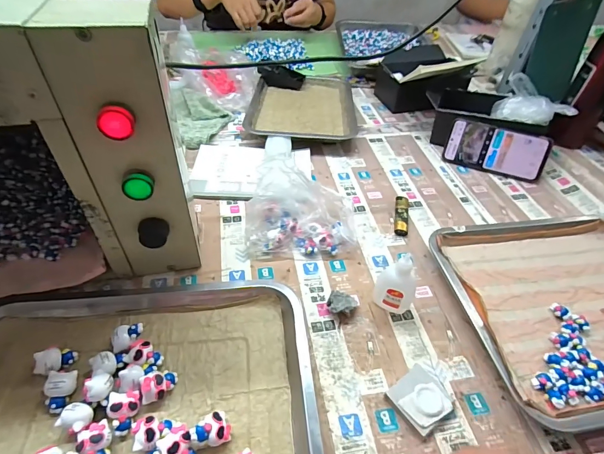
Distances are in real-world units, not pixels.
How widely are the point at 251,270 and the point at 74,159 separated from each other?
22.7cm

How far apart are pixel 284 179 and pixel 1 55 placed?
0.297m

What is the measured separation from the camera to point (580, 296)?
452 mm

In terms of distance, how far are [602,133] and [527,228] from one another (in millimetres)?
267

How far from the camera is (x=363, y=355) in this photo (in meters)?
0.386

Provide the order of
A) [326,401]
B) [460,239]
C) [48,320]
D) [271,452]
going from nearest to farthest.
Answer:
[271,452]
[326,401]
[48,320]
[460,239]

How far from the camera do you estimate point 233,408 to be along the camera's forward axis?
0.336m

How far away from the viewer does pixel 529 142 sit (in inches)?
23.45

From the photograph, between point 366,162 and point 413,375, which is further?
point 366,162

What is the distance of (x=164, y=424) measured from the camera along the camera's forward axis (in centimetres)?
31.1

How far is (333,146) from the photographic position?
666 millimetres

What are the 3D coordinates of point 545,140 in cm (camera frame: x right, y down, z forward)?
(39.9, -14.2, 58.6)

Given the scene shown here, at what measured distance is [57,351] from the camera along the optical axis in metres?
0.350

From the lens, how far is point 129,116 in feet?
0.970

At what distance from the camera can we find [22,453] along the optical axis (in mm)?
300

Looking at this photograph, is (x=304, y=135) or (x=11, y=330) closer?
(x=11, y=330)

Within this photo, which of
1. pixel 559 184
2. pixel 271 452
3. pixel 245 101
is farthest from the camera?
pixel 245 101

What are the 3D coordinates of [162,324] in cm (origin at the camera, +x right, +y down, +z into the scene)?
(-15.3, 10.7, 39.1)

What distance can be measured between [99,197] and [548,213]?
0.623 meters

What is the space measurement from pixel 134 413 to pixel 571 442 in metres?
0.408

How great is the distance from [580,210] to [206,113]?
2.192 feet

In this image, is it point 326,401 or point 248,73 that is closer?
point 326,401

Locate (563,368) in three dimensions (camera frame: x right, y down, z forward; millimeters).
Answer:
(274, 148, 374)
